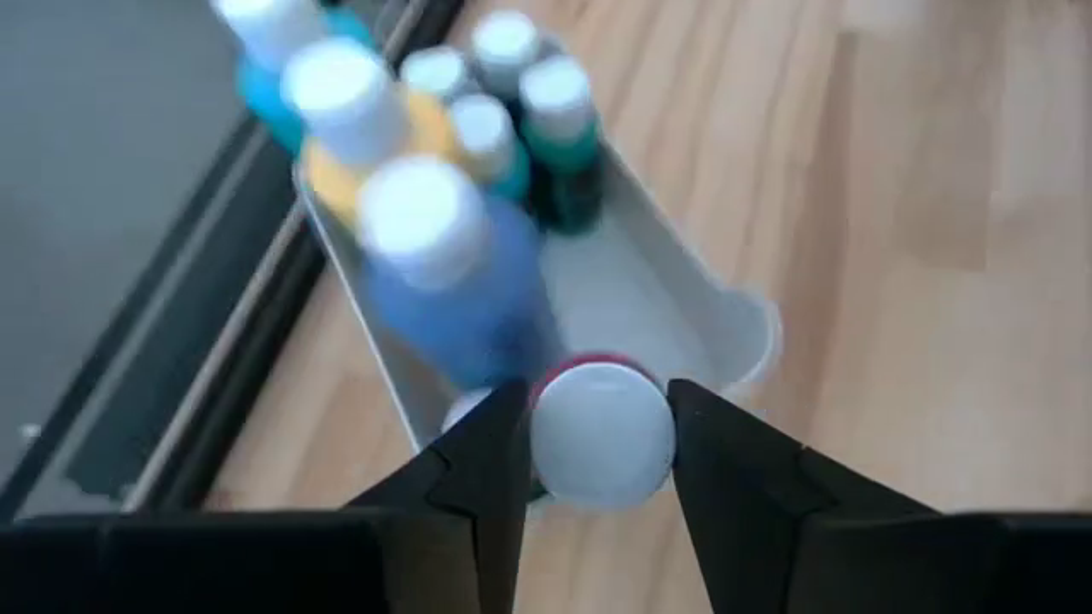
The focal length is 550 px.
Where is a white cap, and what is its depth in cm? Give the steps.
Pixel: (338, 91)
Opposite edges: (311, 130), (388, 70)
Size in the image = sqrt((388 - 311)**2 + (130 - 70)**2) = 98 px
True size ~ 2.6 cm
Depth = focal length * true size / size in the image = 550 * 2.6 / 98 = 14.6 cm
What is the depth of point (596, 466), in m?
0.099
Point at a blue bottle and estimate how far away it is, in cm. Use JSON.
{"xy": [453, 275], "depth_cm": 13.4}
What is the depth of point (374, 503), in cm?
6.1
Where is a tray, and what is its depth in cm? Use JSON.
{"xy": [642, 306], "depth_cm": 28.6}
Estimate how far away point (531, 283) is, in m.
0.154
